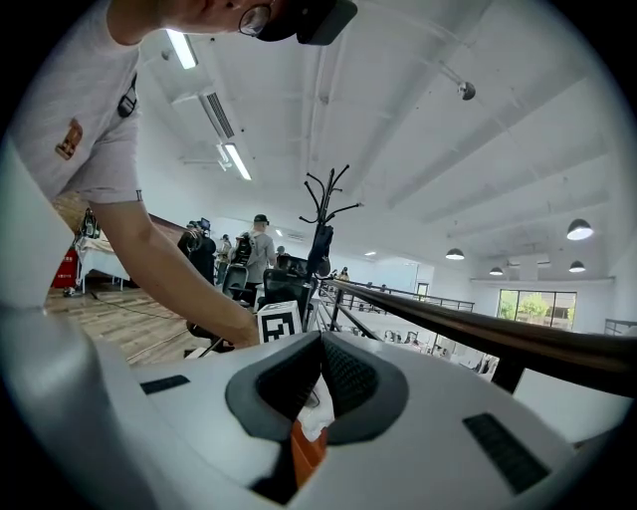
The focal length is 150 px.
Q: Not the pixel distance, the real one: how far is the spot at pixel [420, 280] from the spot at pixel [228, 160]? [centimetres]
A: 788.8 centimetres
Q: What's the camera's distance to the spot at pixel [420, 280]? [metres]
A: 5.845 metres
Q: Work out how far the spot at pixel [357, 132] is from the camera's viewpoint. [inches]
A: 100.3 inches
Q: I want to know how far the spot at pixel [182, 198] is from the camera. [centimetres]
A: 315.1 centimetres
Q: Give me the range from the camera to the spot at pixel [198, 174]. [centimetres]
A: 338.4 centimetres
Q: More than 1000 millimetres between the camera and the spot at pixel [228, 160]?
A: yes
